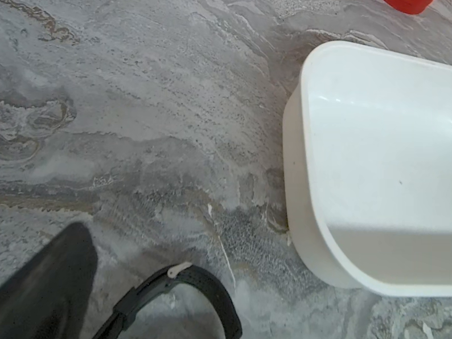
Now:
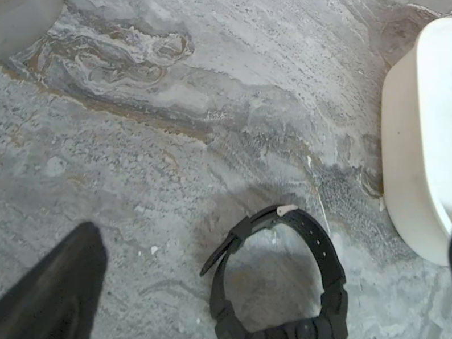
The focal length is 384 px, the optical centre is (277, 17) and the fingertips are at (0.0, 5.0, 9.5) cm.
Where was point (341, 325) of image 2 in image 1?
out of view
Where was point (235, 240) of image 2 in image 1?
[120, 317]
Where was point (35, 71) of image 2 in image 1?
out of view
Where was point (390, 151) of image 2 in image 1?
[290, 182]
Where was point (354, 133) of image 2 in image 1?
[258, 169]
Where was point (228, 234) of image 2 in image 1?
[112, 312]
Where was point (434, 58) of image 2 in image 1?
[322, 83]
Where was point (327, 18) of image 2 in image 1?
[224, 57]
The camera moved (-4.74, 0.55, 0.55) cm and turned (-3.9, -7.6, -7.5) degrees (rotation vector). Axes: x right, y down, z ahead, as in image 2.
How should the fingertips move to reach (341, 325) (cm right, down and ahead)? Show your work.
In image 1: out of view, so can't triangulate
Estimated depth ~ 19.8 cm
Right of the camera ~ 3.3 cm
Down from the camera ~ 14.9 cm
Offset = (right, down, depth) - fingertips = (3.3, 14.9, 19.8) - (0.0, 5.0, 9.5) = (3.3, 9.9, 10.3) cm
If I closed now, would that point be between the fingertips? no
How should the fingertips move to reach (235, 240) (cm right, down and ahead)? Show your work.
In image 1: (120, 317)
Lens distortion: small
Without the rotation = (120, 317) rotated by (3.9, 7.6, 7.5) degrees = (150, 247)
Shift in x = 150 - 235 = -85 px
Pixels from centre = 150 - 277 = -127 px
Depth = (focal length * move right - pixels from centre * move ahead) / shift = (384 * (-4.74) - (-127) * 0.55) / (-85) = (-1820.16 - (-69.85)) / (-85) = -1750.31 / (-85) = 20.6 cm
Right of the camera ~ -2.2 cm
Down from the camera ~ 11.2 cm
Offset = (right, down, depth) - fingertips = (-2.2, 11.2, 20.6) - (0.0, 5.0, 9.5) = (-2.2, 6.2, 11.1) cm
If I closed now, would that point be between the fingertips? no
